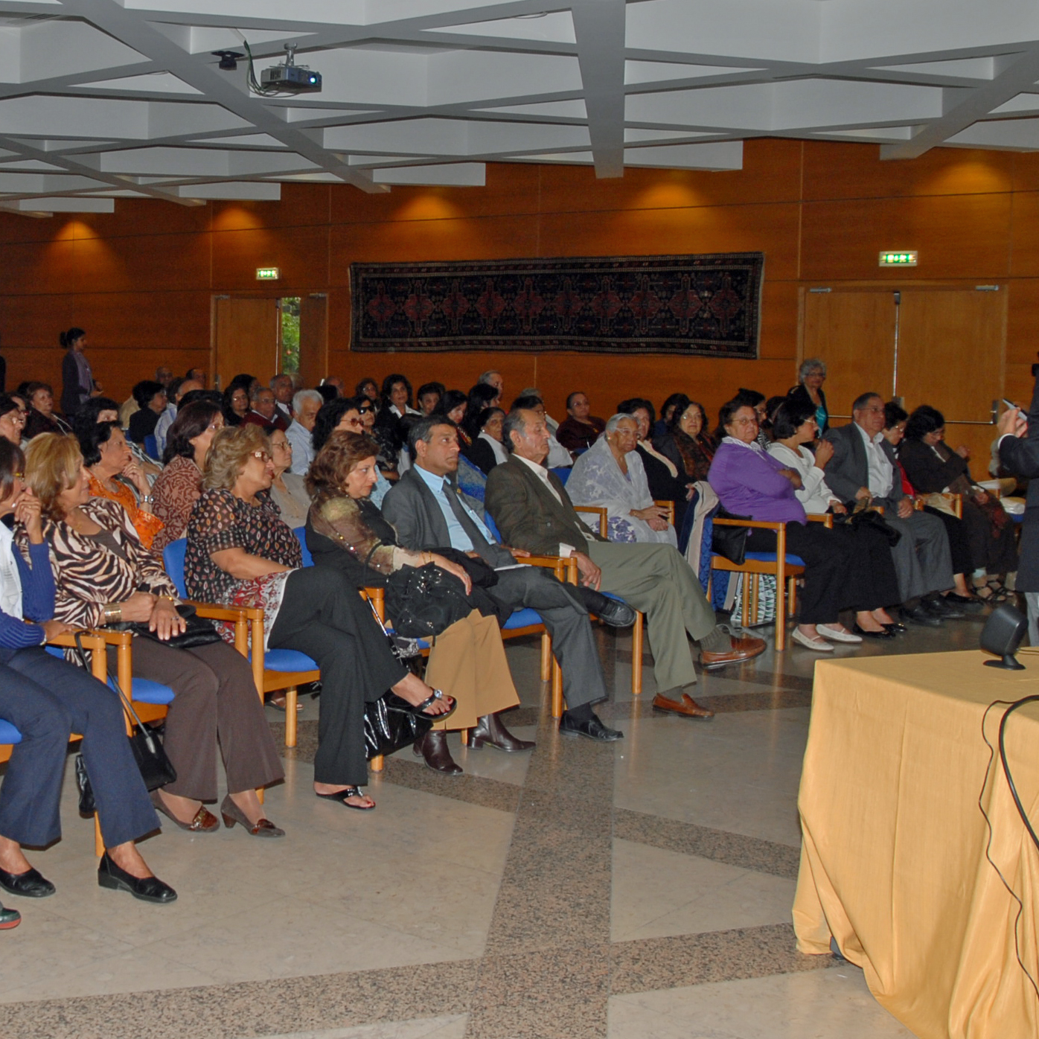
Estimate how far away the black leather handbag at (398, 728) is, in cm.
413.7
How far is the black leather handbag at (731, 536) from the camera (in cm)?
640.2
